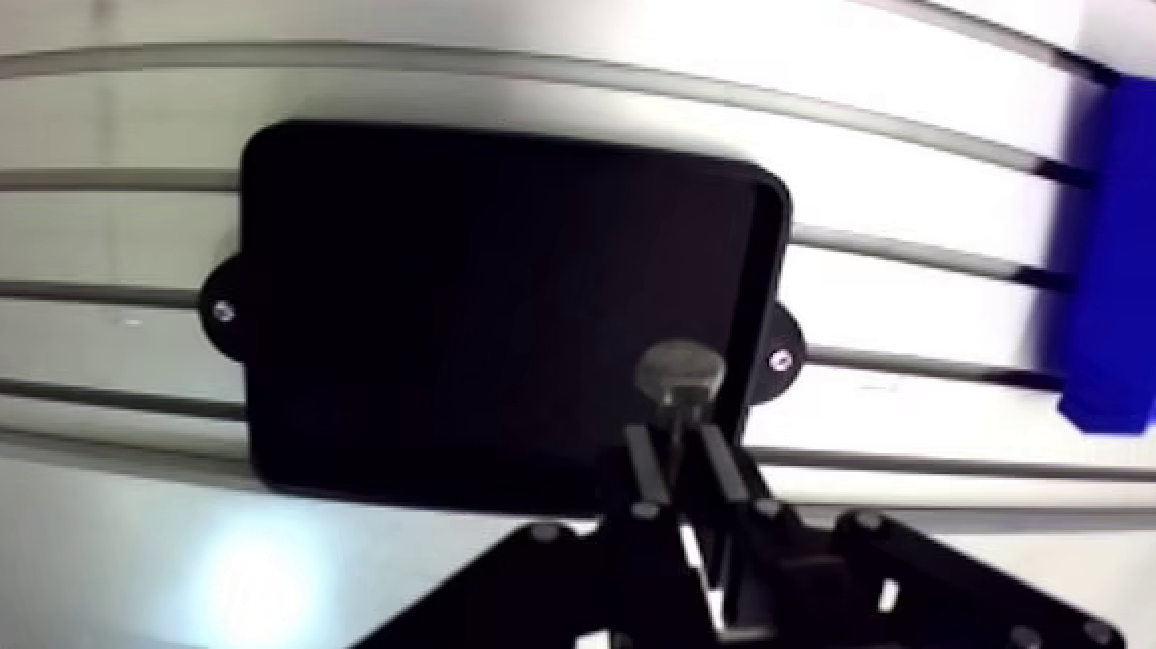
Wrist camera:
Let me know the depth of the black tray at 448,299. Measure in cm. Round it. 28 cm.
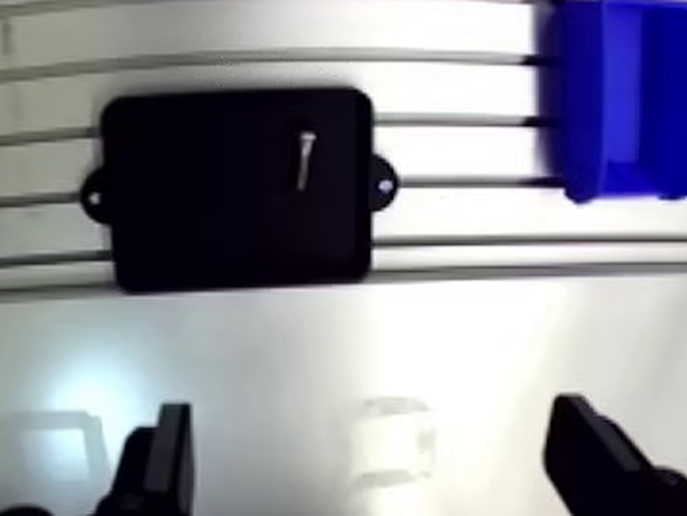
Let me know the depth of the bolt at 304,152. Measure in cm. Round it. 53 cm.
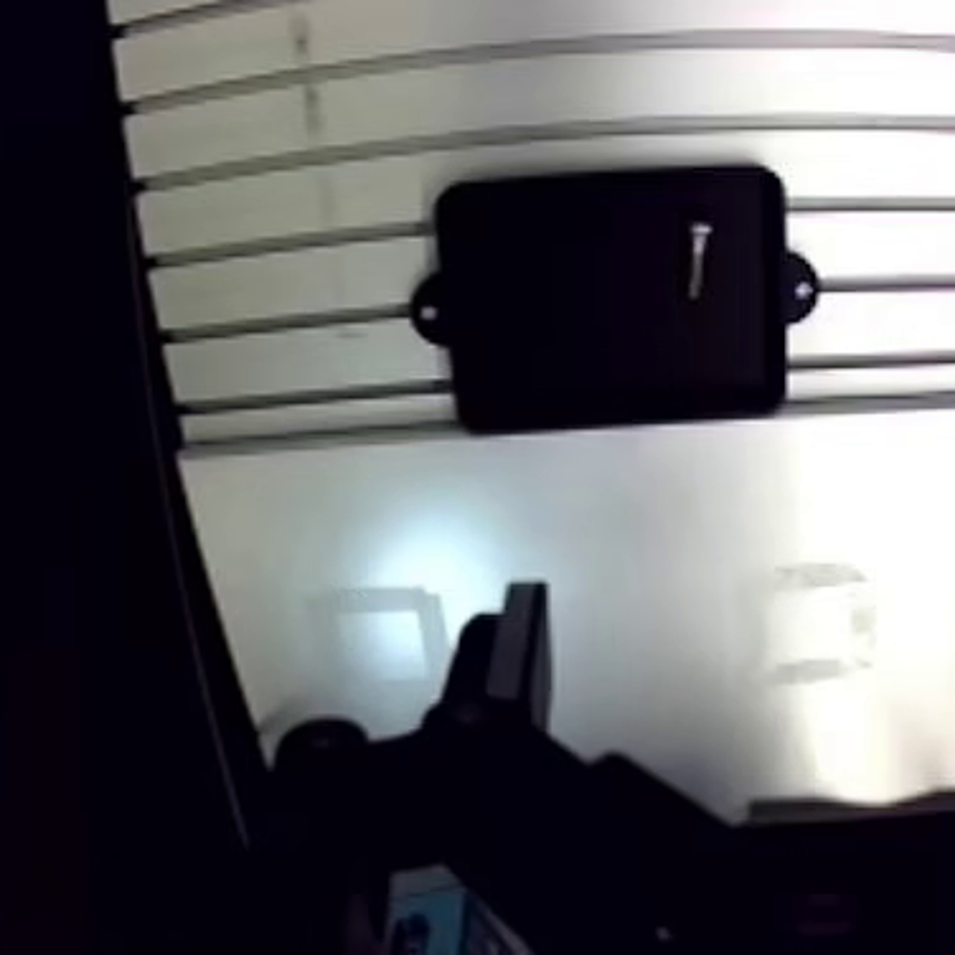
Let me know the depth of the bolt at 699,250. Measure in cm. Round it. 55 cm.
